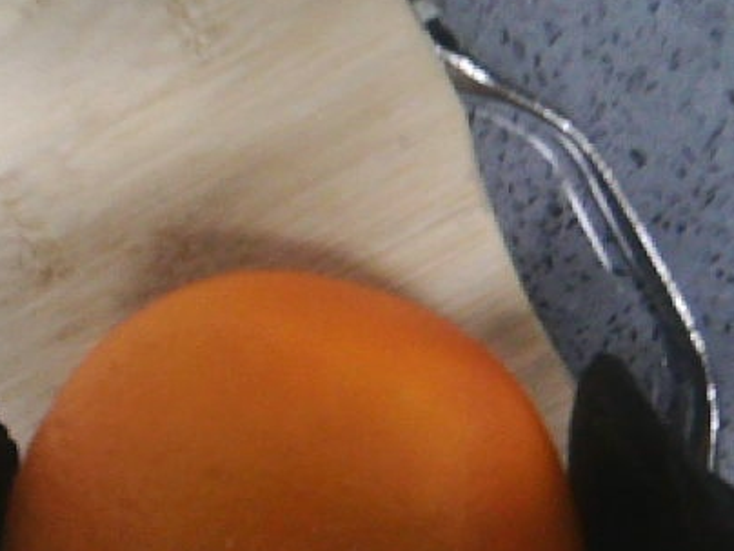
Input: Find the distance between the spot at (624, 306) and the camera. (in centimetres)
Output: It's 16.3 cm away.
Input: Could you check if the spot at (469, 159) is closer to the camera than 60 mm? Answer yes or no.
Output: No.
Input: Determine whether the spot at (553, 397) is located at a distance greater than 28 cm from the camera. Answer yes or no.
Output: No.
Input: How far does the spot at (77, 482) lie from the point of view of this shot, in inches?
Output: It's 3.9 in away.
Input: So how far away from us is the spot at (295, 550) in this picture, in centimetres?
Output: Depth: 9.2 cm.
